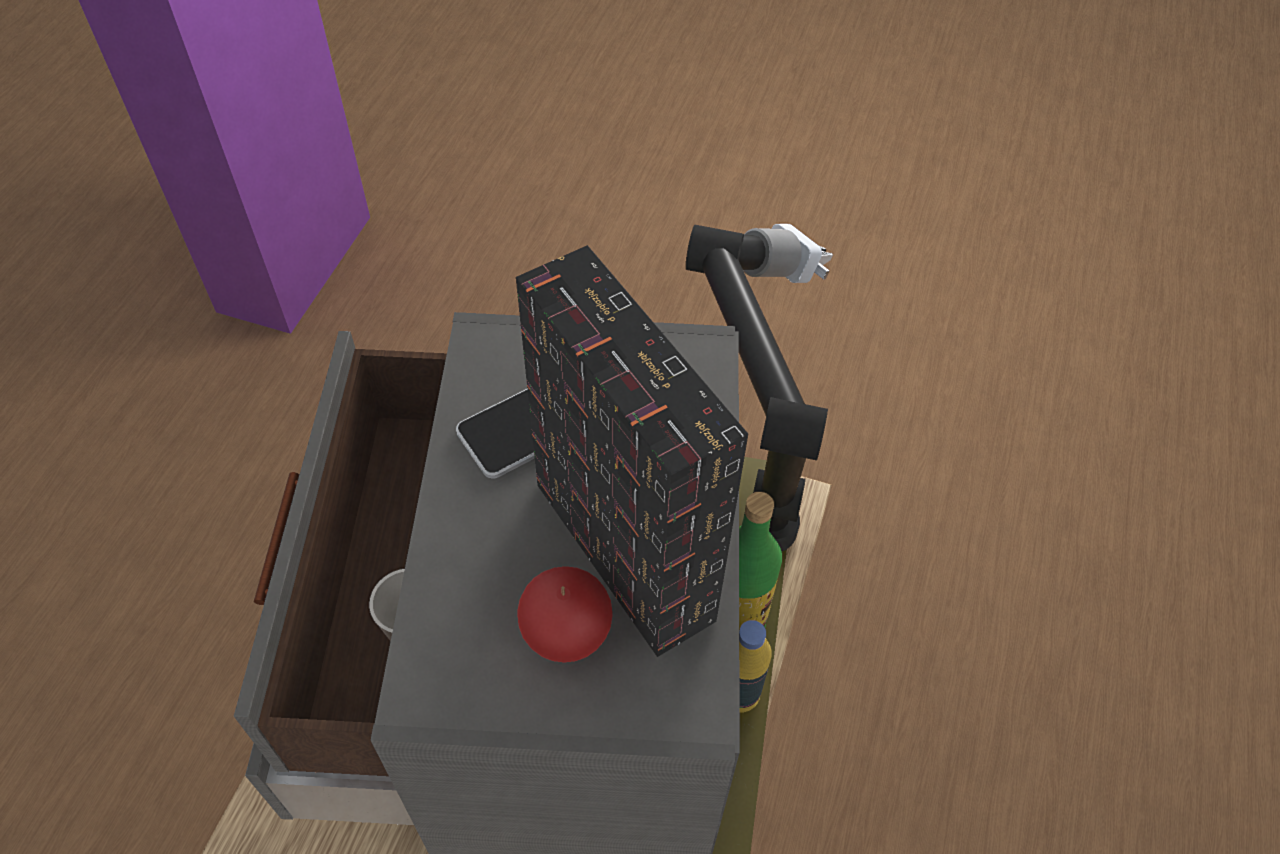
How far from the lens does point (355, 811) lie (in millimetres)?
1097

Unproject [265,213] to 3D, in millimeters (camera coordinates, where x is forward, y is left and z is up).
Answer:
(2536, 857, 489)

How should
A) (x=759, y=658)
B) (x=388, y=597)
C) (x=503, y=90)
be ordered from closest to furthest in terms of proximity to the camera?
(x=388, y=597) → (x=759, y=658) → (x=503, y=90)

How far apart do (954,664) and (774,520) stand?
3.439 feet

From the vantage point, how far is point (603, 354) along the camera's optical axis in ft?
2.426

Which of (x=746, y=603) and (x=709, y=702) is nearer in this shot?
(x=709, y=702)

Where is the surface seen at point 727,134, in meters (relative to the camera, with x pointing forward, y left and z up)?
(3.277, -0.259, 0.865)

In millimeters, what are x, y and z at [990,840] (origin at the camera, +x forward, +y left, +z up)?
(2109, -667, -787)

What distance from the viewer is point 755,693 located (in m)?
1.334

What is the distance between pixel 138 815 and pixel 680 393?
185.9 cm

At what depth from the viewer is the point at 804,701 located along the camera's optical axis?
2263mm

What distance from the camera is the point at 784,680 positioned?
7.509 ft

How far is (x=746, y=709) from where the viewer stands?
136.9 cm

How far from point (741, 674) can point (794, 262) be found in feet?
1.762

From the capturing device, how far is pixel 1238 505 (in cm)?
255.8

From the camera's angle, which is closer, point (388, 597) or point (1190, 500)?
point (388, 597)

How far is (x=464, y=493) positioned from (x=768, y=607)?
1.643 feet

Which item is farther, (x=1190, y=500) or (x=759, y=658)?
(x=1190, y=500)

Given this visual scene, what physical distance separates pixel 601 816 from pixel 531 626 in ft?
0.796

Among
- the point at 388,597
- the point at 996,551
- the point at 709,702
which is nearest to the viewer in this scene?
the point at 709,702

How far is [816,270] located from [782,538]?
1.181 ft

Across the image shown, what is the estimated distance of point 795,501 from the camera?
142.1 cm

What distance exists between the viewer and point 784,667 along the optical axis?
2.305 m
